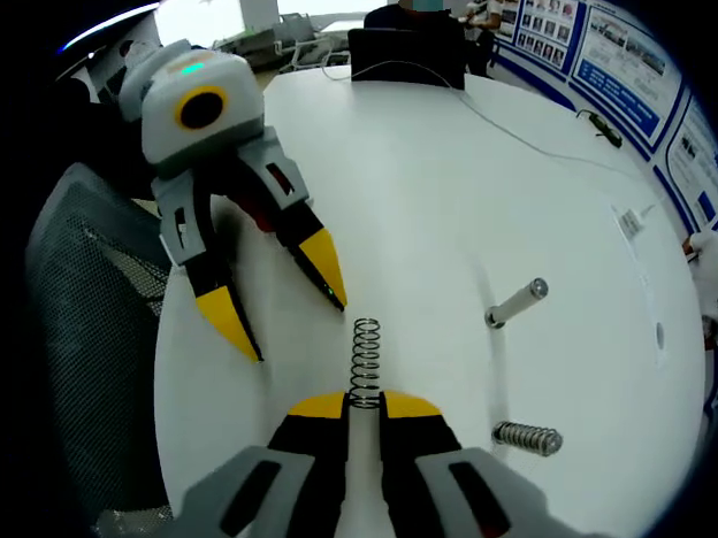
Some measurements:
Based on this photo, what's the distance between the point at (550,423) and the spring at (366,361), in cm? No need to be exact. Answer: 15 cm or so.
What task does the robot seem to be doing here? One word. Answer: Assembly
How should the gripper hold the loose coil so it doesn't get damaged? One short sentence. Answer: Grip it lightly so the coils don't bend or get crushed.
Estimate the real-world distance between the point at (269,345) and the point at (336,419). In cm, please. No need to be exact. Answer: Best guess: 9 cm.
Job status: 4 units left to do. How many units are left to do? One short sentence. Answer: There are 4 units left to do.
Measure how far the point at (338,351) and the point at (570,273) are from each other. In cm, please. No need to be exact. Answer: About 22 cm.
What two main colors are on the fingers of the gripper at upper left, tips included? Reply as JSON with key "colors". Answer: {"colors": ["yellow", "black"]}
